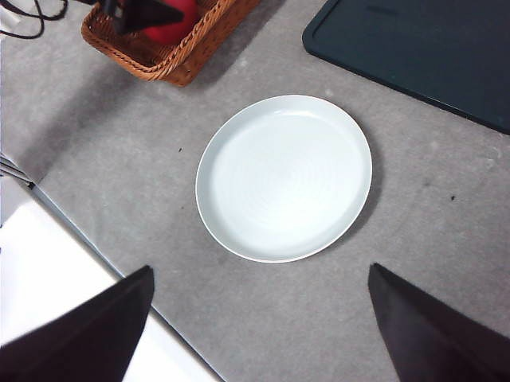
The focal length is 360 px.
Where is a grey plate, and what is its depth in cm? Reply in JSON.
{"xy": [283, 179], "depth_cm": 38.0}
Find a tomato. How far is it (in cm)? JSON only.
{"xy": [172, 27], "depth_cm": 45.5}
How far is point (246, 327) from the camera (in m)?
0.341
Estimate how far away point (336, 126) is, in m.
0.378
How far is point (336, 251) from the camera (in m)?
0.340
